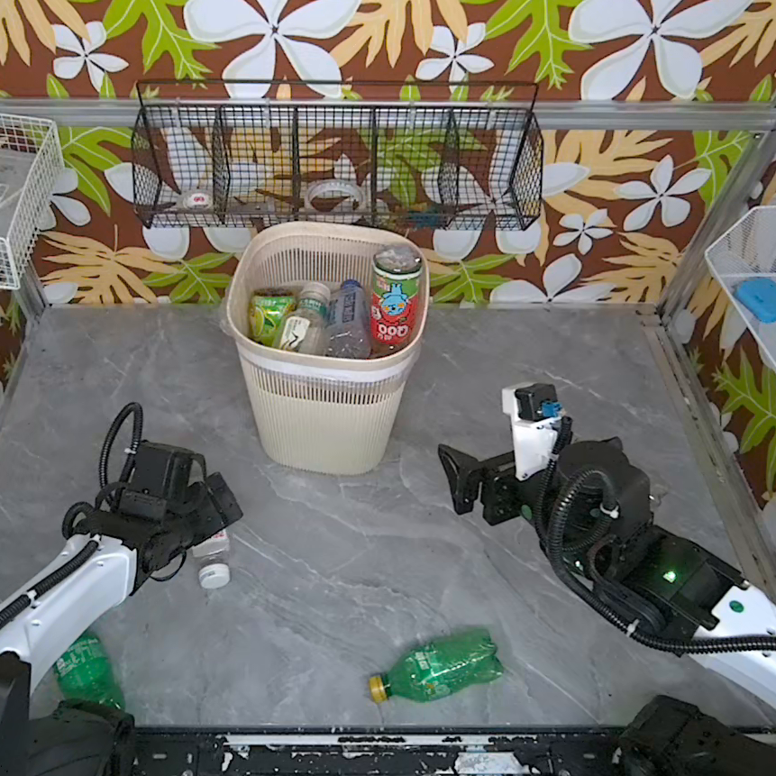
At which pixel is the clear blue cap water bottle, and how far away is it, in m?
(347, 331), 0.847 m
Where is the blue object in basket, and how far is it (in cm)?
(763, 297), 87.4 cm
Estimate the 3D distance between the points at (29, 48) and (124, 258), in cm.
37.4
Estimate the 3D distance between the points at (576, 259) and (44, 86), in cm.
90.5
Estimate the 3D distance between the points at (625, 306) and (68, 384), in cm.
103.3
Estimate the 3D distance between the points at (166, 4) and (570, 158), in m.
0.627
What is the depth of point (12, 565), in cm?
92.4
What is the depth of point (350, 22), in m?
0.859
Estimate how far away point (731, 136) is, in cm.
98.9
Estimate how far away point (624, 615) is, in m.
0.544
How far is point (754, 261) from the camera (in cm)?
102.9
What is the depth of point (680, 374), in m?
1.168
